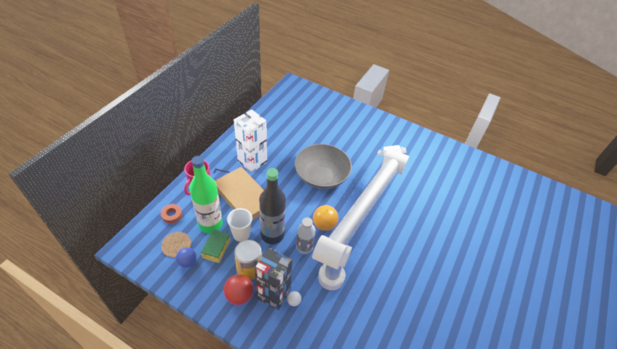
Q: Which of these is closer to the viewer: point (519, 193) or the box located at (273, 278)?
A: The box located at (273, 278).
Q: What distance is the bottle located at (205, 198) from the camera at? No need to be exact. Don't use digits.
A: One hundred eighteen centimetres.
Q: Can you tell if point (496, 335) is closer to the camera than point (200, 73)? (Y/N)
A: Y.
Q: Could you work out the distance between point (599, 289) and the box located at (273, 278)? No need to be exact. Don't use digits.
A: One hundred one centimetres.
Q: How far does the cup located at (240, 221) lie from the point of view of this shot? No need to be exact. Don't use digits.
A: One hundred thirty-two centimetres.
